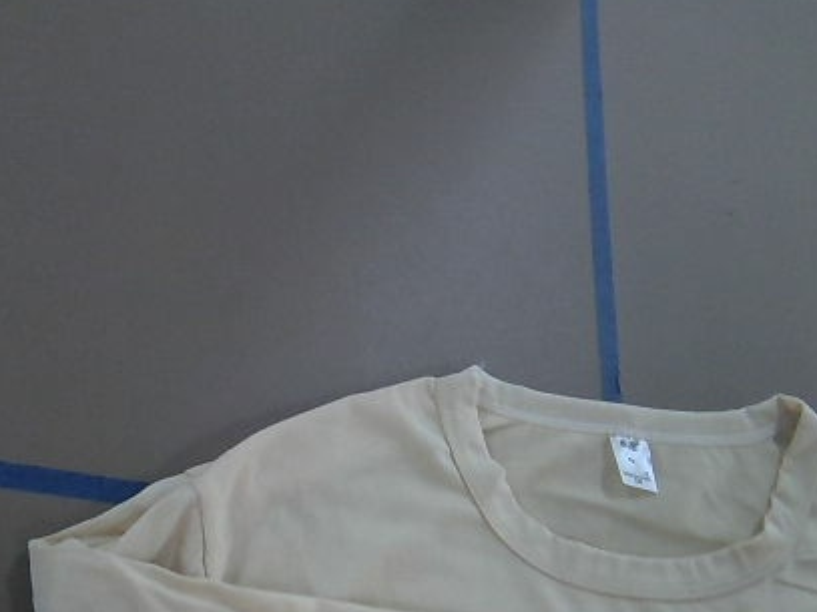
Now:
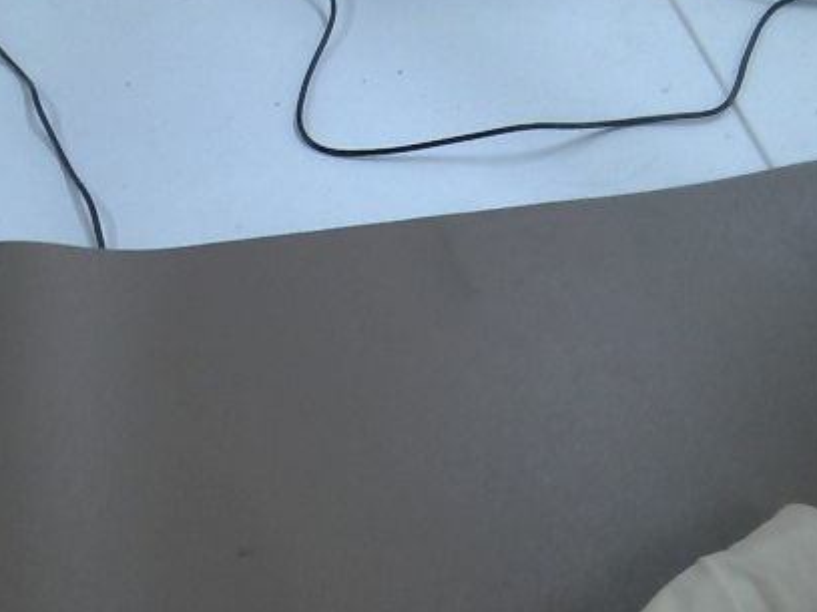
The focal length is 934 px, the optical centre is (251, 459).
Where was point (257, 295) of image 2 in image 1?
out of view
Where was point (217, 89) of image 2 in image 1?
out of view
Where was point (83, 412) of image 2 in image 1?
out of view
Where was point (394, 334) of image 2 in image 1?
out of view
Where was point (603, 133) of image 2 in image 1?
out of view
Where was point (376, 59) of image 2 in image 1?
out of view
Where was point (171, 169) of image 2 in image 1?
out of view
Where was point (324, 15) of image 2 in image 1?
out of view
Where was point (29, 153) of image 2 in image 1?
out of view
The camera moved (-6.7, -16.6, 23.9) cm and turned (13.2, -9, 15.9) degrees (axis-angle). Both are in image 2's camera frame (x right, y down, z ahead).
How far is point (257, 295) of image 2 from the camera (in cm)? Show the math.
Same point in image 1: out of view, so can't triangulate
Depth ~ 31.1 cm
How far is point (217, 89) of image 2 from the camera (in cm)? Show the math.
Same point in image 1: out of view, so can't triangulate
Depth ~ 53.8 cm
